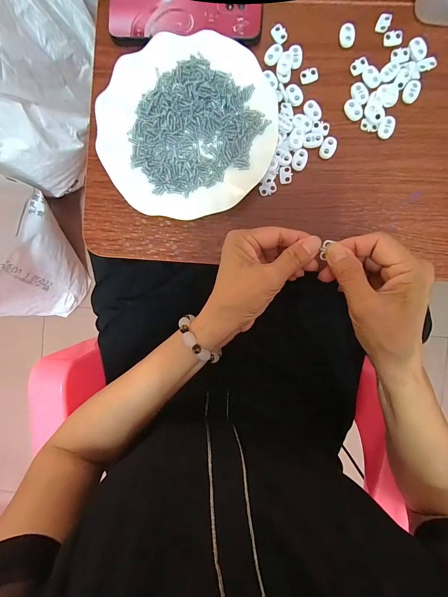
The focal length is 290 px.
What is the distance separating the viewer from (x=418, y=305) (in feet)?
0.729

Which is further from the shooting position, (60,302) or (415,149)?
(60,302)

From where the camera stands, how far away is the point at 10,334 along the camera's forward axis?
5.465 ft

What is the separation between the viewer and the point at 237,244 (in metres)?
0.253

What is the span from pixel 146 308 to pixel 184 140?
10.07 inches

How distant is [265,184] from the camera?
313 mm

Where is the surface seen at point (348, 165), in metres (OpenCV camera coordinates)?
(0.136, -0.146, 0.312)

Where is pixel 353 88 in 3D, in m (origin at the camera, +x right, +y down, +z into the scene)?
(0.138, -0.224, 0.304)

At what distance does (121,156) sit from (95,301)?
23.8 centimetres

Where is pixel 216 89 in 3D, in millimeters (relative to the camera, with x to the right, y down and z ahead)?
(-7, -220, 301)

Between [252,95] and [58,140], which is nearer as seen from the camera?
[252,95]

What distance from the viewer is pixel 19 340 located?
5.610 feet

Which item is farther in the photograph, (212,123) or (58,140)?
(58,140)

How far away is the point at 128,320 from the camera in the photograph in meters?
0.451

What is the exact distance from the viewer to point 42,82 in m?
0.502

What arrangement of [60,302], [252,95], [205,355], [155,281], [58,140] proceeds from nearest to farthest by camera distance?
[205,355] < [252,95] < [155,281] < [58,140] < [60,302]

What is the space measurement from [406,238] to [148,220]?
0.933 ft

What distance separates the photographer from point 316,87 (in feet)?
1.019

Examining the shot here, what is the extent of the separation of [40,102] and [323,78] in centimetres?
49.7

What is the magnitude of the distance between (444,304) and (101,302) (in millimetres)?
863

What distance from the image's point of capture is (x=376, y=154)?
30.9 cm

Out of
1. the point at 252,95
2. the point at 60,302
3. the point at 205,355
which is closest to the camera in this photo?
the point at 205,355

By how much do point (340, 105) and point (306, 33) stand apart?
86 mm
